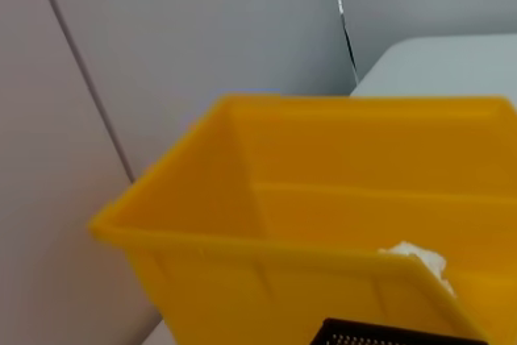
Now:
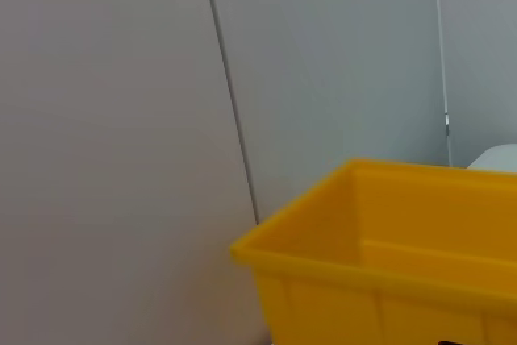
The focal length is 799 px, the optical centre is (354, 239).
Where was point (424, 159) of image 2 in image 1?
[322, 68]
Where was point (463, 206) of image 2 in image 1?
[352, 138]
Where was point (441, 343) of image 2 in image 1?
[326, 321]
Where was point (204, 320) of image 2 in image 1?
[87, 298]
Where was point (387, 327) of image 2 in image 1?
[276, 295]
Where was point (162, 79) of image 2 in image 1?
out of view
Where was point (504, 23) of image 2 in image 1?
out of view
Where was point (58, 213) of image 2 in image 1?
out of view
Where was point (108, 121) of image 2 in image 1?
out of view
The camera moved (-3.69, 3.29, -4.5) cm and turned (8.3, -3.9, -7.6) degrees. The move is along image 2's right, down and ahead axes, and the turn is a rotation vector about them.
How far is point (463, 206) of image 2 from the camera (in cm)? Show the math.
Same point in image 1: (352, 138)
Lens distortion: small
Without the rotation = (352, 138) rotated by (-8.3, 3.9, 7.6) degrees = (412, 258)
Shift in y = 258 - 206 = 52 px
Pixels from centre = 258 - 239 = 19 px
Depth = (focal length · move down - pixels from centre · move ahead) / shift = (799 · 3.29 - 19 · (-4.5)) / 52 = (2628.71 - (-85.5)) / 52 = 2714.21 / 52 = 52.2 cm
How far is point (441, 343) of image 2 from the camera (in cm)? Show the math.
Same point in image 1: (326, 321)
Lens distortion: small
Without the rotation = (326, 321) rotated by (-8.3, 3.9, 7.6) degrees = (362, 439)
Shift in y = 439 - 343 = 96 px
Pixels from centre = 439 - 239 = 200 px
Depth = (focal length · move down - pixels from centre · move ahead) / shift = (799 · 3.29 - 200 · (-4.5)) / 96 = (2628.71 - (-900)) / 96 = 3528.71 / 96 = 36.8 cm
